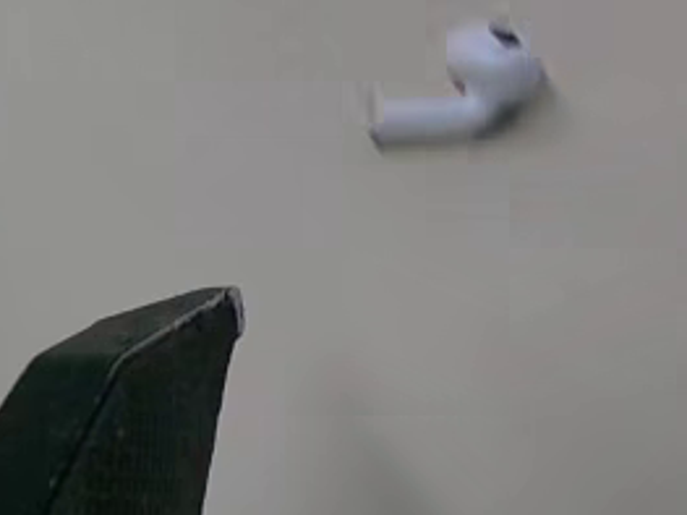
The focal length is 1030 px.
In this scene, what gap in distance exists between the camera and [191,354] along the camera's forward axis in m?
0.094

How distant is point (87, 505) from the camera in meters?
0.071

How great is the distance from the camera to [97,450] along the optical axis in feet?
0.238

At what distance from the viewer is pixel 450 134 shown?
171 millimetres

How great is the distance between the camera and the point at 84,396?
7.5cm

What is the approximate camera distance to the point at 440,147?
17.1cm

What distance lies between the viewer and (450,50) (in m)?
0.167
